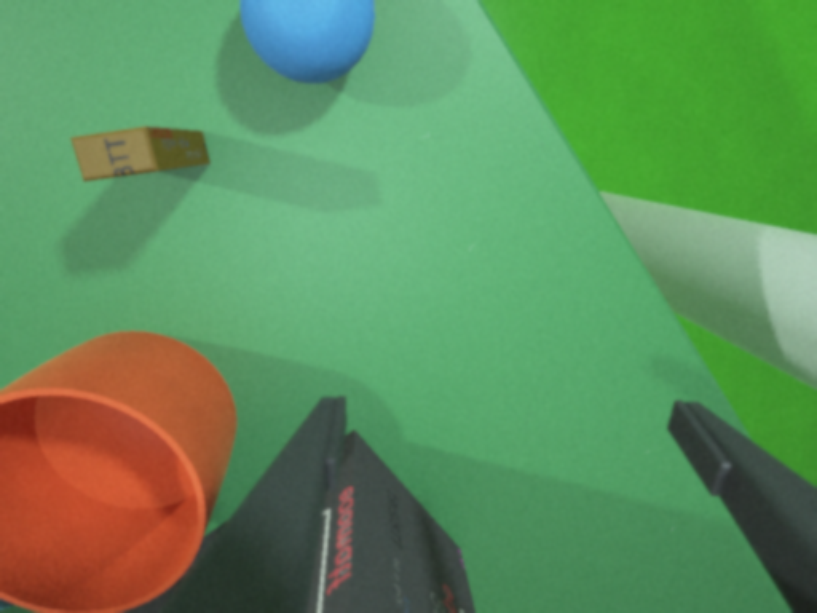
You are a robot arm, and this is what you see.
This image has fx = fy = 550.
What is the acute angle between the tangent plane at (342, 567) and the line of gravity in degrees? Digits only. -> 0
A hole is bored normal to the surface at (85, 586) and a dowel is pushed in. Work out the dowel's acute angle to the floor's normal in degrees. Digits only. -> 89
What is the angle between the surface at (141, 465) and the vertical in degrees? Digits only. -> 90
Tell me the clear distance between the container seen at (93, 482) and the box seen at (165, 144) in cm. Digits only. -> 5.7
